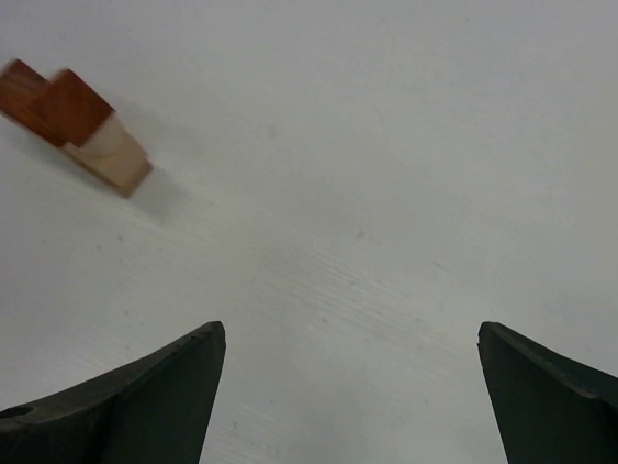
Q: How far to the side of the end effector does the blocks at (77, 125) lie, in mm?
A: 154 millimetres left
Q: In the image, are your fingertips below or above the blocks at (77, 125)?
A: below
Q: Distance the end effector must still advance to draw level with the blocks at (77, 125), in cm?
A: approximately 12.9 centimetres
